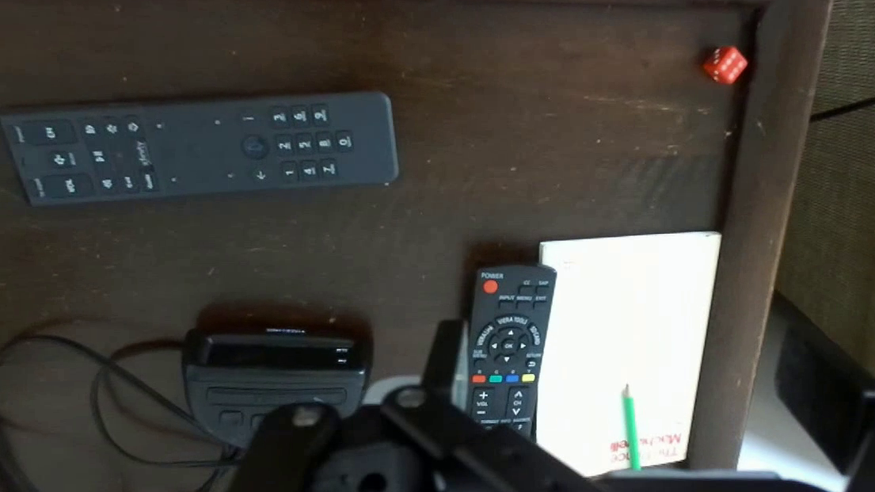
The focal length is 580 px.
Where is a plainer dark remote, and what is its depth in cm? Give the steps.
Pixel: (207, 149)
Edge pixels: (12, 159), (394, 134)
Span in the image = √((394 - 12)² + (159 - 134)²) = 383 px
Real span ≈ 17.2 cm
Depth = focal length × real span / span in the image = 580 × 17.2 / 383 = 26.0 cm
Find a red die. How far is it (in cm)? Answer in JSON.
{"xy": [725, 64], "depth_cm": 33.2}
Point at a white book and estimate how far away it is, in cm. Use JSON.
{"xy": [634, 320], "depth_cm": 39.6}
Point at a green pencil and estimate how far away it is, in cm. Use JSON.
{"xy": [630, 431], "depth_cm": 42.4}
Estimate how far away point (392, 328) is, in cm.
36.1
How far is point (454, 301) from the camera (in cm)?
36.4
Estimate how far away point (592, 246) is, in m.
0.37
